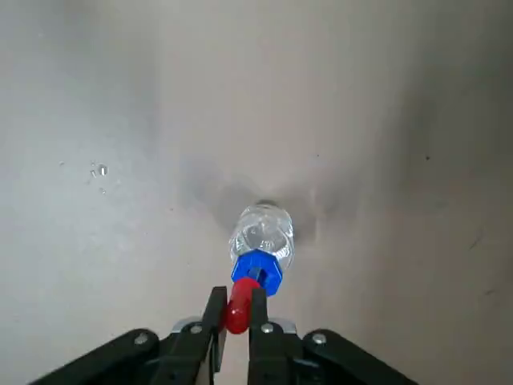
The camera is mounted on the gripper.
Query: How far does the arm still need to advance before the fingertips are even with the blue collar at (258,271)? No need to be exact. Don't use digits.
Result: Six centimetres.
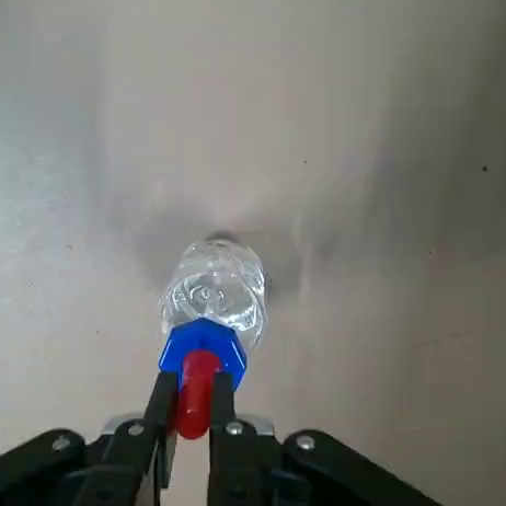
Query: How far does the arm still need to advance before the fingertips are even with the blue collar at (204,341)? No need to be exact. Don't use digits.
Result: Two centimetres.
